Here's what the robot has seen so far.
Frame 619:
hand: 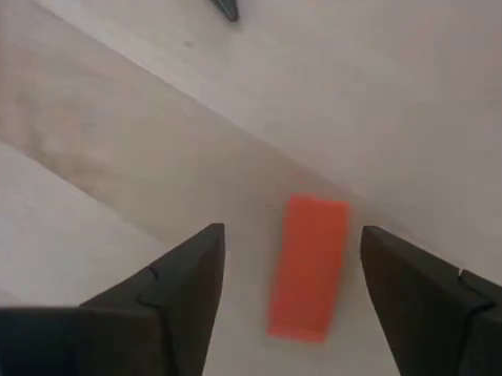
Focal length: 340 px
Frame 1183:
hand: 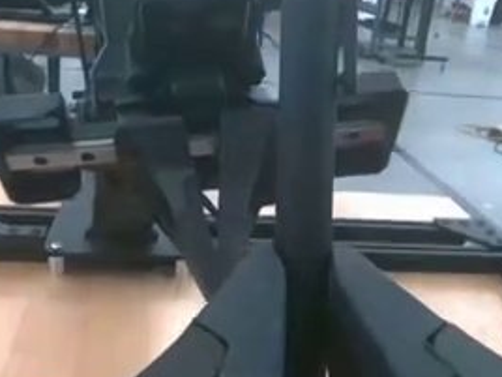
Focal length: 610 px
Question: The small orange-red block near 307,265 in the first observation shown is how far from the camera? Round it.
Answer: 4 inches

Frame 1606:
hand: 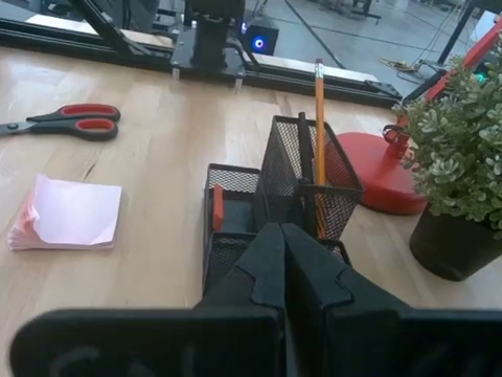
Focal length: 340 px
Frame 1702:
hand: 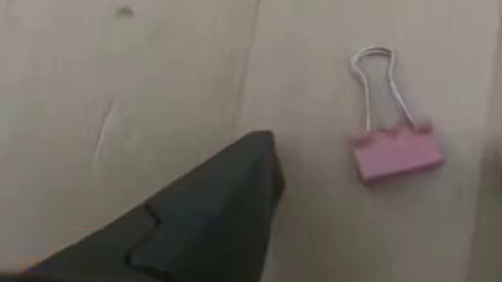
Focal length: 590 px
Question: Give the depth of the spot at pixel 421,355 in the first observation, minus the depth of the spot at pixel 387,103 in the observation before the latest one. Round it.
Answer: -23 inches

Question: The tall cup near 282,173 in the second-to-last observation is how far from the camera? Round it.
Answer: 11 inches

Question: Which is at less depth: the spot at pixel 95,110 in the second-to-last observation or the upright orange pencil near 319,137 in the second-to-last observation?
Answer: The upright orange pencil near 319,137 in the second-to-last observation

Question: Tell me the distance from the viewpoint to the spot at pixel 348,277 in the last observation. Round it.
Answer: 4 inches

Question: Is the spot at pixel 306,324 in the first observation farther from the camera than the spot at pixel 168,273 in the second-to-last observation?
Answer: No

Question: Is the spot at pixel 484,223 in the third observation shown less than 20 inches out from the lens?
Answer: Yes

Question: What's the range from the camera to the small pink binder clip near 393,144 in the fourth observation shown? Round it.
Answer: 4 inches

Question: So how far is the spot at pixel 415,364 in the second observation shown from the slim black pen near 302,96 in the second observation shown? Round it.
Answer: 2 inches

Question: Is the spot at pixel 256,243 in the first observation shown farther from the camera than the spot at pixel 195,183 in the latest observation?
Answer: Yes

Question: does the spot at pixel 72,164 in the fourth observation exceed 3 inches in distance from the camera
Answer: Yes

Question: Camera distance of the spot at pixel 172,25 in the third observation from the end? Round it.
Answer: 10 inches

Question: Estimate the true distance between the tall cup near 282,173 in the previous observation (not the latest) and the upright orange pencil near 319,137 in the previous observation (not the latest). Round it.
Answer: 2 inches

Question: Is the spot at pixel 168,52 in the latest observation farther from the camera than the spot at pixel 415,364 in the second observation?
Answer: Yes

